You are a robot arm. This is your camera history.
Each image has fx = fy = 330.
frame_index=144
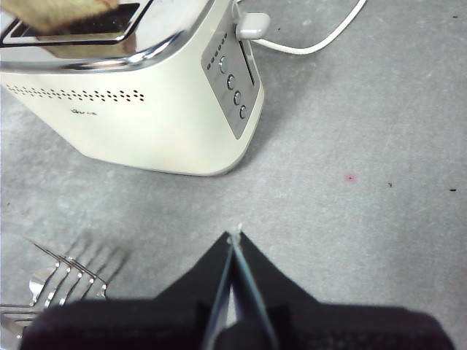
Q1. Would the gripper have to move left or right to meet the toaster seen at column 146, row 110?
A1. left

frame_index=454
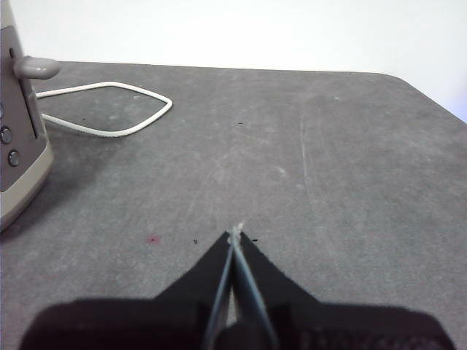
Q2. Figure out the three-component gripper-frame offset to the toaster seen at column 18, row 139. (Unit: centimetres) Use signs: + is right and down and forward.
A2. -18.1, -0.1, 14.9

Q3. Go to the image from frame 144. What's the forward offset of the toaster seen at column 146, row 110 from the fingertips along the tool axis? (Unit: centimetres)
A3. 16.4

